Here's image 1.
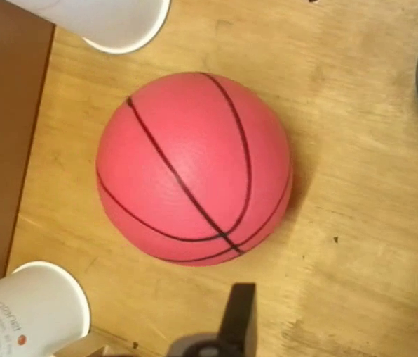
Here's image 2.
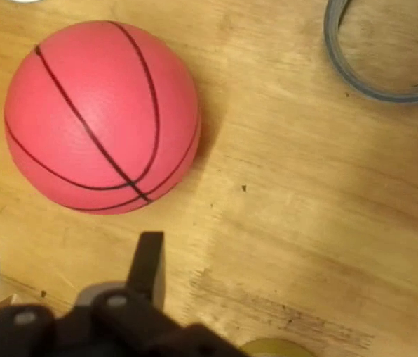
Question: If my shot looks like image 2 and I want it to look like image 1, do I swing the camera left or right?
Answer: left

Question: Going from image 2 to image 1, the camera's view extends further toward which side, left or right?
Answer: left

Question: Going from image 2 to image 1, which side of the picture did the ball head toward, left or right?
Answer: right

